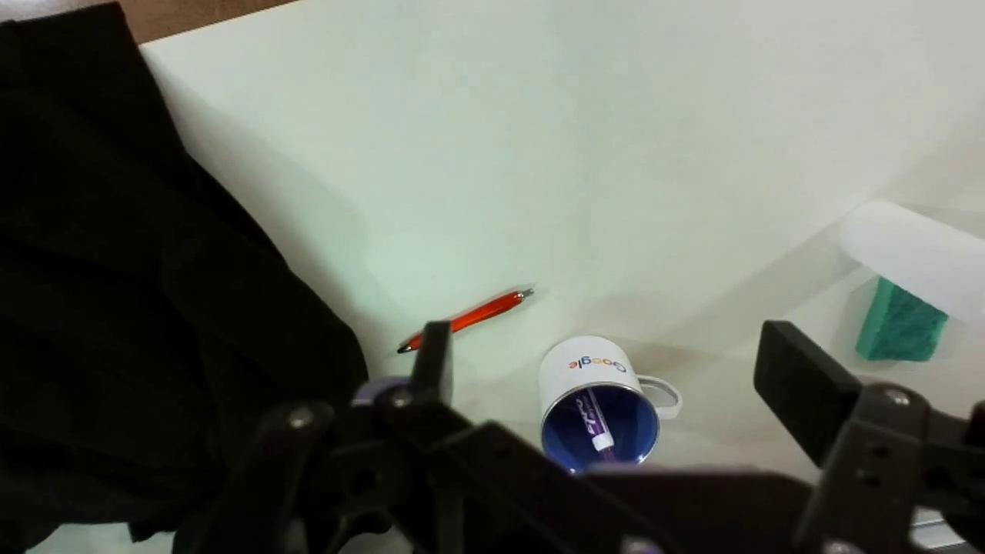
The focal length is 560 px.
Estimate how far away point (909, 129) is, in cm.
45.5
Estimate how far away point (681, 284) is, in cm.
50.5
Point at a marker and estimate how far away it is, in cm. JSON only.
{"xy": [596, 421], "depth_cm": 49.3}
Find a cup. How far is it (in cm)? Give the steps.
Position in the image: (573, 376)
Endpoints: (540, 368), (650, 452)
Span in pixels = sqrt((650 - 540)**2 + (452 - 368)**2) = 138 px
Real span ~ 11.8 cm
Depth = focal length * real span / span in pixels = 560 * 11.8 / 138 = 47.9 cm
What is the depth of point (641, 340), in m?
0.53
